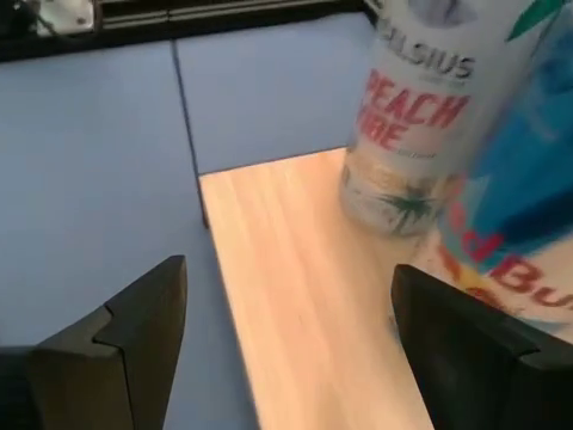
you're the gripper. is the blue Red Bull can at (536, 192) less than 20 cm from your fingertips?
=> yes
